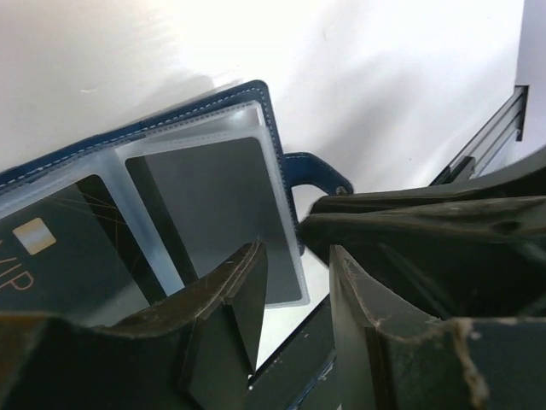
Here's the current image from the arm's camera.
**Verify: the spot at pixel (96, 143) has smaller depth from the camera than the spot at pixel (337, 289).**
no

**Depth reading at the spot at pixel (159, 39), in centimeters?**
15.4

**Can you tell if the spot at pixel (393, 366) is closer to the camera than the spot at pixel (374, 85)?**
yes

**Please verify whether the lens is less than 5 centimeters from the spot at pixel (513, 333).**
yes

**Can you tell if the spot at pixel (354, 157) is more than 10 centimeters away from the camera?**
yes

